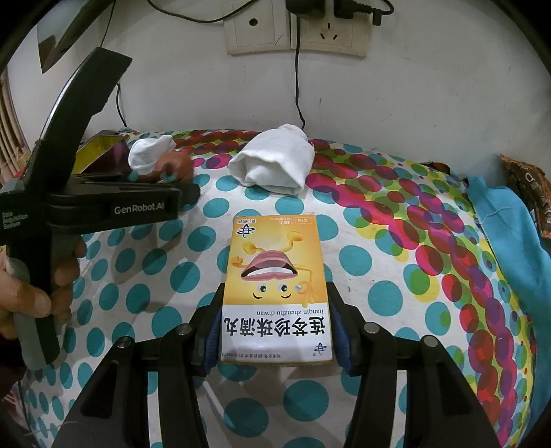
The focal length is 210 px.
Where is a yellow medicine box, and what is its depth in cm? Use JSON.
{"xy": [275, 282], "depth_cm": 9.9}
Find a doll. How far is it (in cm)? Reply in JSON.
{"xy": [172, 167], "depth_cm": 17.0}
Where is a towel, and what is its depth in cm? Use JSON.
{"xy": [273, 163], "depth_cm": 16.0}
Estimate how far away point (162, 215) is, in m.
0.108
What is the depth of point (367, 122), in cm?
21.2
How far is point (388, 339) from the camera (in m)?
0.066
